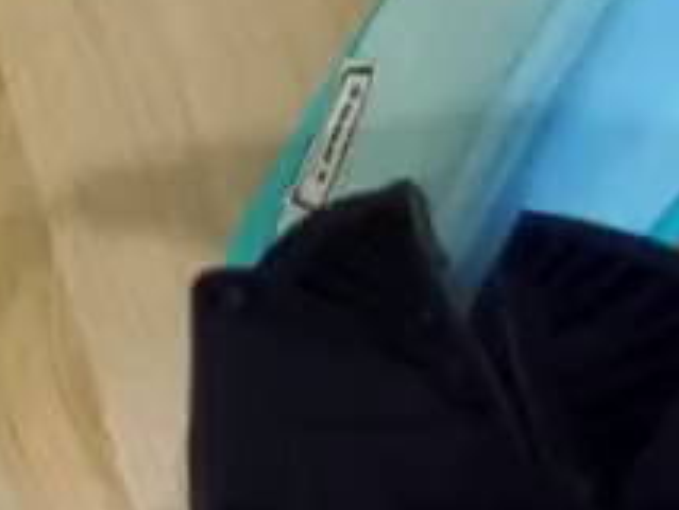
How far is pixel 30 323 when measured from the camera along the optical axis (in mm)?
301

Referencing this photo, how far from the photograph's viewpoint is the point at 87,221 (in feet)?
0.994

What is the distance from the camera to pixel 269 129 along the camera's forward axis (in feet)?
0.984

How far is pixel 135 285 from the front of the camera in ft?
0.982

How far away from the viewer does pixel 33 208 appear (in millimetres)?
305

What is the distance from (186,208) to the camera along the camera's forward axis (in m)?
0.300

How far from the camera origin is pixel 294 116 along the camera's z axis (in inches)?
11.79
